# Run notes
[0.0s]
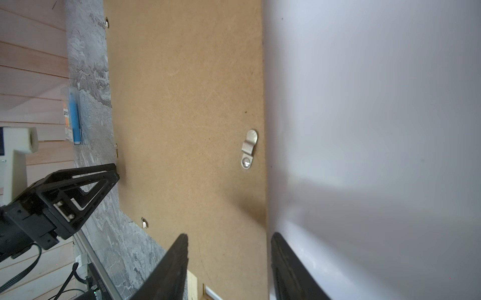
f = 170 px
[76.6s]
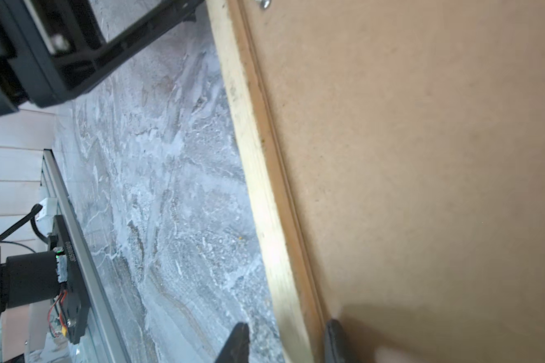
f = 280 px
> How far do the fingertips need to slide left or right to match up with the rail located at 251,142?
Left: 1.4 cm.
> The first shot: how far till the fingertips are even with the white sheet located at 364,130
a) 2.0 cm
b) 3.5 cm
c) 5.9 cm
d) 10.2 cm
a)
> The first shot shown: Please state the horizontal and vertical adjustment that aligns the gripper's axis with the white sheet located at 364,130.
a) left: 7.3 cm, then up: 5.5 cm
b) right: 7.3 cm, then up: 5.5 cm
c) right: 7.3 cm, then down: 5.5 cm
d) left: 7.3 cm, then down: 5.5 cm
b)
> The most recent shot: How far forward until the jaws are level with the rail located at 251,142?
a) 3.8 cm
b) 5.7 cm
b)
